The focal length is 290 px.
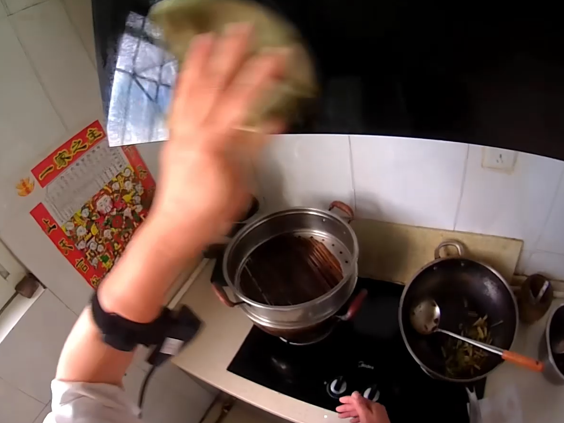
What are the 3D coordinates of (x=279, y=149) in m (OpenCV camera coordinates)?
(-0.004, -0.177, 0.829)

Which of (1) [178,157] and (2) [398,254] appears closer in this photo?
(1) [178,157]

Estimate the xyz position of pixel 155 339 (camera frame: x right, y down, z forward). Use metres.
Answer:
(-0.109, 0.117, 0.228)

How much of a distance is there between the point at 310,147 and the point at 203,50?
61.7cm

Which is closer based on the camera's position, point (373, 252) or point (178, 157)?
point (178, 157)

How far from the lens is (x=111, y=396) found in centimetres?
21.0

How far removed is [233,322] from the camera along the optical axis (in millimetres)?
827

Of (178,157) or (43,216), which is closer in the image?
(178,157)

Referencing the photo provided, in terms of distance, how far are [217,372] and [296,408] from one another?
251 millimetres

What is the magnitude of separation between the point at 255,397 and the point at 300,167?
25.48 inches

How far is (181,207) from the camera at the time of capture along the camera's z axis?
191mm

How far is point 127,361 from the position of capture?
0.23m

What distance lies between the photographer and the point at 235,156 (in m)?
0.86

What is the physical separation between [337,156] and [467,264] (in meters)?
0.47

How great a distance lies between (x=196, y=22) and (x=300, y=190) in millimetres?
710

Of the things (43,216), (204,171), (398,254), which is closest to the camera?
(204,171)

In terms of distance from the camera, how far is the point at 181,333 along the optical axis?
0.783 feet

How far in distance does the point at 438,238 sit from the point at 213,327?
0.71 meters

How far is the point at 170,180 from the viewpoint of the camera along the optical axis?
0.657ft

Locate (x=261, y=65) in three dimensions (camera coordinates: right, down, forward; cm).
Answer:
(-0.9, -9.5, 17.6)

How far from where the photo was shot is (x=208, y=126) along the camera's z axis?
0.598ft

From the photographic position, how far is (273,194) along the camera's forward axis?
91.4cm

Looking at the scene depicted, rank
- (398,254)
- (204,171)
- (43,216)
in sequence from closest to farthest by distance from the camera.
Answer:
(204,171)
(43,216)
(398,254)
